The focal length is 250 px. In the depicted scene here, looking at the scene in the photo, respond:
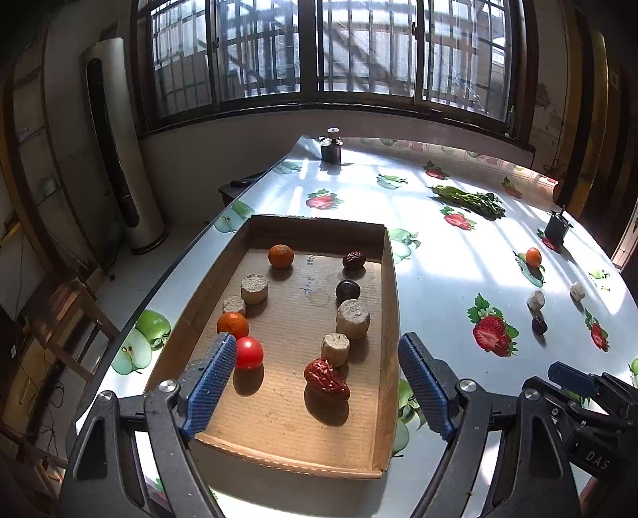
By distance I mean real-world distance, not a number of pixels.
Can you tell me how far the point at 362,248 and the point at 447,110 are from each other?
1270 mm

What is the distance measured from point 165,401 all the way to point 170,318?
223mm

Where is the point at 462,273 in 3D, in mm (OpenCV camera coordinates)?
(204, 7, 303)

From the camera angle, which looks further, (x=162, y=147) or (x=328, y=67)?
(x=162, y=147)

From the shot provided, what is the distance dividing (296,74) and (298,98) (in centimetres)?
16.0

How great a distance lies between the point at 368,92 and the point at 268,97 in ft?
1.968

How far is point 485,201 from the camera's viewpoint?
0.426 metres

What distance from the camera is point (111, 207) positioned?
131.9 centimetres

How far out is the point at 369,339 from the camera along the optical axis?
236 millimetres

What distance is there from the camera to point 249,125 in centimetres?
121.2

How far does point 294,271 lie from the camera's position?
12.18 inches

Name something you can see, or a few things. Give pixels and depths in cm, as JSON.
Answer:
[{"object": "cherry tomato", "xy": [249, 353], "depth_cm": 19.9}, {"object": "cardboard tray", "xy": [389, 319], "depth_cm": 23.2}]

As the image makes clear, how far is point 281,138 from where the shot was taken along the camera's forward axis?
124.2cm

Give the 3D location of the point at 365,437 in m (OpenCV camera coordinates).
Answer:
(0.039, 0.138, 0.163)

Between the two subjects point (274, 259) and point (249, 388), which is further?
point (274, 259)

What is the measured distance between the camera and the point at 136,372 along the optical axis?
0.627 ft

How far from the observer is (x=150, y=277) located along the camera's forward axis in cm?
137.8

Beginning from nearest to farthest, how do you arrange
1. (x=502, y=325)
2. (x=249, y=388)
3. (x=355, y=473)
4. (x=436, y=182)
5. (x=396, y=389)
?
(x=355, y=473) → (x=396, y=389) → (x=249, y=388) → (x=502, y=325) → (x=436, y=182)
